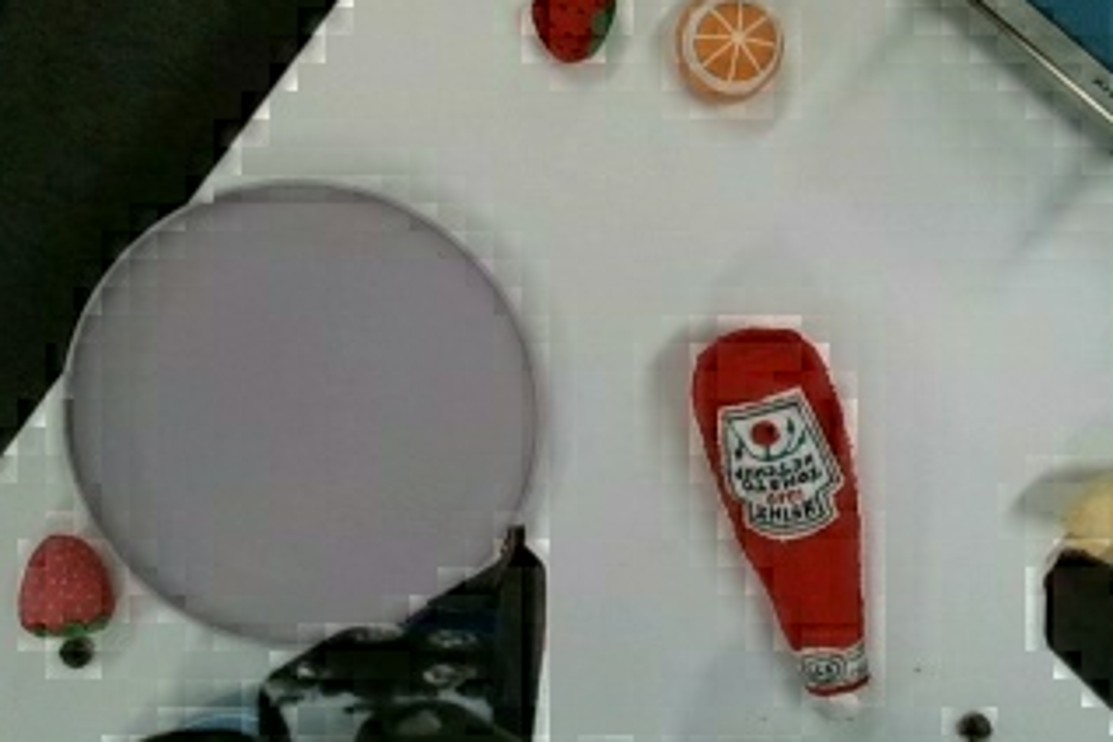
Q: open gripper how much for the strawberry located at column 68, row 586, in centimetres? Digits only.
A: 4.3
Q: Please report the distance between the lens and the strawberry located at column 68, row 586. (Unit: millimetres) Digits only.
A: 519
